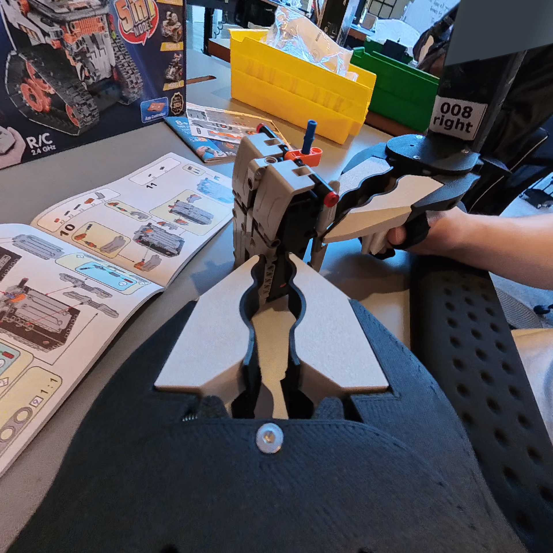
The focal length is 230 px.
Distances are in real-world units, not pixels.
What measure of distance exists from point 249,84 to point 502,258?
0.525 meters

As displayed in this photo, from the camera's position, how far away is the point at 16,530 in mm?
100

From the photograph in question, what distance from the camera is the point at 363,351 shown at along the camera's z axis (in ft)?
0.242

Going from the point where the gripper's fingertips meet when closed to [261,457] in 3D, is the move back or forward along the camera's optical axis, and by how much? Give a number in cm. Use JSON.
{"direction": "back", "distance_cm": 10.5}

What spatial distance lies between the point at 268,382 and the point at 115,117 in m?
0.358

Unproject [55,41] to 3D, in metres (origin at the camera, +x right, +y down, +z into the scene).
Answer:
(-0.198, -0.210, 0.207)

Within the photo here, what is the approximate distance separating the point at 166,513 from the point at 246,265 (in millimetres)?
92

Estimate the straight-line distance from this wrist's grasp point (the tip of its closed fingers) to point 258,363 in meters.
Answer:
0.081

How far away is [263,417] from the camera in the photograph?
0.491 ft

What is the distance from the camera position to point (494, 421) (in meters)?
0.166

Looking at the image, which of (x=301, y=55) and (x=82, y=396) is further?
(x=301, y=55)

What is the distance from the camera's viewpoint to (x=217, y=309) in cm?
9.1

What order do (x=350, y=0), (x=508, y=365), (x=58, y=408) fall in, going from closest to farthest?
(x=58, y=408)
(x=508, y=365)
(x=350, y=0)

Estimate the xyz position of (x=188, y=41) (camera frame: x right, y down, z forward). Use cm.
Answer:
(-129.6, -348.1, 343.0)

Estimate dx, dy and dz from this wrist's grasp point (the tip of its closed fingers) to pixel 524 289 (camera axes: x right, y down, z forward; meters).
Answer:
(1.734, 0.106, 1.466)

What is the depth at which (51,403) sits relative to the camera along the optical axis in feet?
0.403

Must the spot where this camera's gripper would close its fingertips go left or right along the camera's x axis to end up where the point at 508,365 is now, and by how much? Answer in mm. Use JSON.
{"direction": "right", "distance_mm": 203}

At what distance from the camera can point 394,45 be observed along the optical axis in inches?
43.46

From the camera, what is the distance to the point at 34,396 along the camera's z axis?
0.123 metres

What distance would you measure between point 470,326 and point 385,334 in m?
0.207

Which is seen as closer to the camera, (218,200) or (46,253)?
(46,253)

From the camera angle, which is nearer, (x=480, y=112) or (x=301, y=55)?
(x=480, y=112)

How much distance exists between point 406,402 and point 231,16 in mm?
5289

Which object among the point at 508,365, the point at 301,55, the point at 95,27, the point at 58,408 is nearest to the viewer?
the point at 58,408

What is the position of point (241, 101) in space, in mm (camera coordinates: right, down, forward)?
(-76, -377, 500)

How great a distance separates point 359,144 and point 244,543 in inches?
24.68

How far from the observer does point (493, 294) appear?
26.2 cm
